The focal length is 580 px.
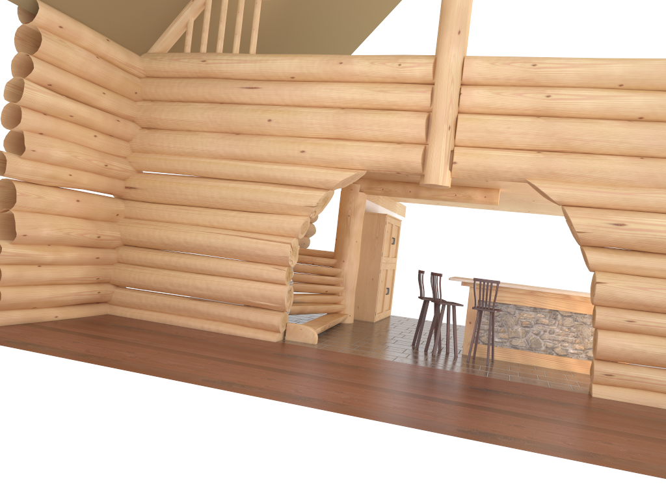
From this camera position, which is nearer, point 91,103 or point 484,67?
point 484,67

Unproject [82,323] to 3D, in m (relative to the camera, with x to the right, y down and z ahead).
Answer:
(-3.70, 1.10, 8.54)

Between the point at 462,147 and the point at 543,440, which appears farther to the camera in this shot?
the point at 462,147

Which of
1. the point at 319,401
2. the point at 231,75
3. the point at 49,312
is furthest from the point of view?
the point at 231,75

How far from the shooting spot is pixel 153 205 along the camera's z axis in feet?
31.9

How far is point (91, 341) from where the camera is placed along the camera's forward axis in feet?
24.2

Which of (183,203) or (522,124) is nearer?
(522,124)

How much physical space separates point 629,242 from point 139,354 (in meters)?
6.35

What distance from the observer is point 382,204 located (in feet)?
48.8

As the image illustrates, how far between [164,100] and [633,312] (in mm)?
7878

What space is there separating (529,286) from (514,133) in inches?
114

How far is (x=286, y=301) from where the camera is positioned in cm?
886

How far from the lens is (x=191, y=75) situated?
31.5 feet

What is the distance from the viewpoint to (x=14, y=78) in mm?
7553

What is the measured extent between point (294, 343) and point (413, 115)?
12.7ft

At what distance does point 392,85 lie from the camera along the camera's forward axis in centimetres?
860

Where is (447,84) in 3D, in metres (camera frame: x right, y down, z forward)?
(1.61, -2.34, 8.14)

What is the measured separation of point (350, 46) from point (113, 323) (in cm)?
940

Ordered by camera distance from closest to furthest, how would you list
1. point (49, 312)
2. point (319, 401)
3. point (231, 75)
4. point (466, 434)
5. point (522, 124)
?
1. point (466, 434)
2. point (319, 401)
3. point (522, 124)
4. point (49, 312)
5. point (231, 75)

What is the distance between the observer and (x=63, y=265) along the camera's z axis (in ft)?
28.6

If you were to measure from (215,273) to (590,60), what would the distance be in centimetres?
628

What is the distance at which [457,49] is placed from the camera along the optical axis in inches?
321

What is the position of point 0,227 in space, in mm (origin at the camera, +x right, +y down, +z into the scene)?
(-4585, -310, 7964)
